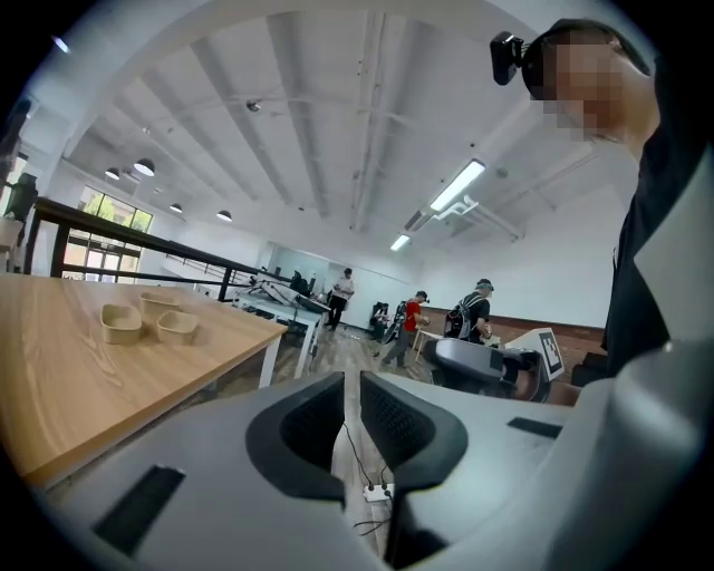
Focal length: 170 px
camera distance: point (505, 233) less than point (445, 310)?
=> Yep.
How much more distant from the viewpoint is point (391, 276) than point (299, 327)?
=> About 2.56 meters.
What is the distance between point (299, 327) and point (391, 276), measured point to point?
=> About 3.71 meters.
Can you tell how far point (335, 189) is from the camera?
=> About 4.21 meters.
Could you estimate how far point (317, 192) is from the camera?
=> About 4.44 meters.
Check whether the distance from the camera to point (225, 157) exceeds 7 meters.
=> Nope.
